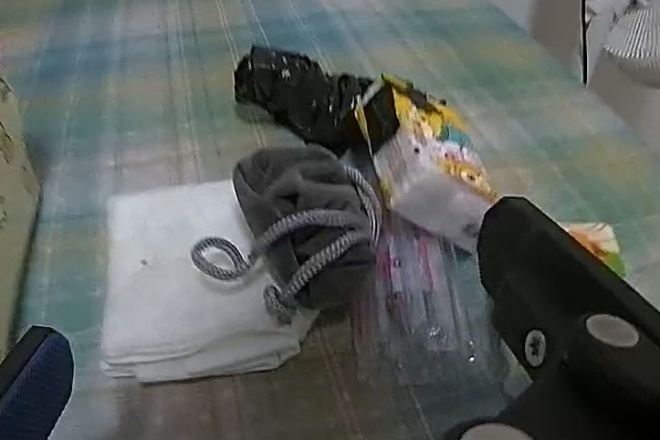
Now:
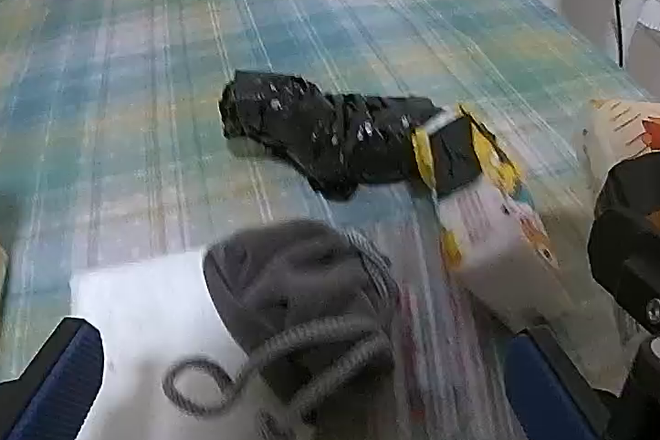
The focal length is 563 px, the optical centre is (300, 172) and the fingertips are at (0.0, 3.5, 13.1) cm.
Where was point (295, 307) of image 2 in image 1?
[303, 200]
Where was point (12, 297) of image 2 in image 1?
[43, 221]
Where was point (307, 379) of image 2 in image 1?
[307, 259]
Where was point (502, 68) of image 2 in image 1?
[471, 68]
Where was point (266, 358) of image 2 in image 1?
[277, 235]
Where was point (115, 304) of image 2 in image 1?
[148, 217]
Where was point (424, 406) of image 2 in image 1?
[398, 307]
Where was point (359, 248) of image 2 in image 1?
[353, 178]
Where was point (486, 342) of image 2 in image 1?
[446, 260]
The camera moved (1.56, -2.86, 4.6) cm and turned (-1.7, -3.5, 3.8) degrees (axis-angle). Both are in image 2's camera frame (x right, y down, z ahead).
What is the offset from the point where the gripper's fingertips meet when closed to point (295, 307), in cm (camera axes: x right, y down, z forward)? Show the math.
In image 1: (303, 200)
Lens distortion: small
With the camera's turn undone = (303, 200) rotated by (1.7, 3.5, -3.8) degrees = (339, 182)
Disparity in y = 182 - 307 = -125 px
Pixels from centre = 182 - 172 = 10 px
Depth = (focal length * move down - pixels from centre * move ahead) / disparity = (563 * (-2.86) - 10 * 4.6) / (-125) = (-1610.18 - 46) / (-125) = -1656.18 / (-125) = 13.2 cm
Right of the camera = (x - centre x) * depth / focal length = (295 - 300) * 13.2 / 563 = -0.1 cm
Down from the camera = (y - centre y) * depth / focal length = (307 - 172) * 13.2 / 563 = 3.2 cm
From the fingertips = (right, down, depth) - fingertips = (-0.1, 3.2, 13.2) - (0.0, 3.5, 13.1) = (-0.1, -0.3, 0.1) cm
Would the fingertips close on that exact spot? yes
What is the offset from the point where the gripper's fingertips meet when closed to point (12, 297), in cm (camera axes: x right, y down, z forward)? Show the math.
In image 1: (43, 221)
Lens distortion: too large to triangulate
Depth ≈ 21.0 cm
Right of the camera ≈ -12.1 cm
Down from the camera ≈ 5.2 cm
From the fingertips = (right, down, depth) - fingertips = (-12.1, 5.2, 21.0) - (0.0, 3.5, 13.1) = (-12.1, 1.7, 7.9) cm
Would the fingertips close on that exact spot? no
